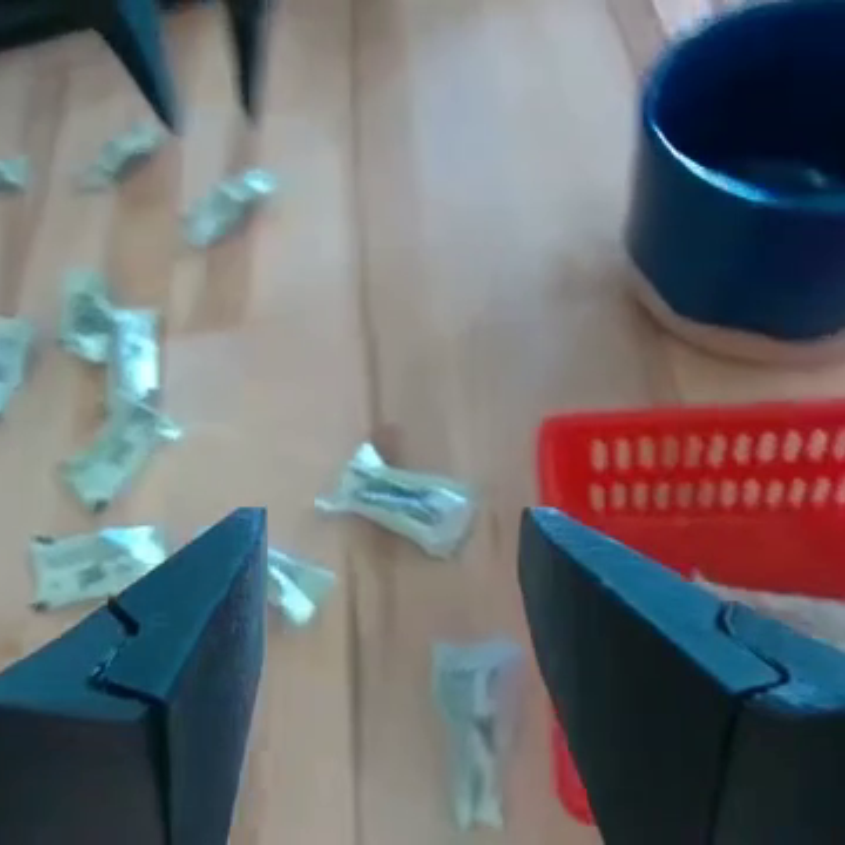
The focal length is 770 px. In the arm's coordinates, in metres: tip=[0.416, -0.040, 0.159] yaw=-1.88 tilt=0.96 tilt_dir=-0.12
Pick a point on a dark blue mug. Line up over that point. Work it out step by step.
Dark blue mug: at (829, 106)
Where the gripper would land: (509, 749)
Offset right in the image ≈ 0.150 m
Offset up in the image ≈ 0.211 m
Image right, in the arm's axes = (cos(yaw), sin(yaw)) = (cos(-1.88), sin(-1.88)) = (-0.304, -0.953)
Image up, in the arm's axes = (-sin(yaw), cos(yaw)) = (0.953, -0.304)
Move = offset right × image right + offset up × image up = 0.150 × (-0.304, -0.953) + 0.211 × (0.953, -0.304) = (0.155, -0.207) m
Target = tip + move = (0.416, -0.040) + (0.155, -0.207) = (0.571, -0.247) m
Length of the move = √(0.155² + (-0.207)²) = 0.259 m
Lined up to begin with (within 0.02 m)? 0.259 ≥ 0.02, so no
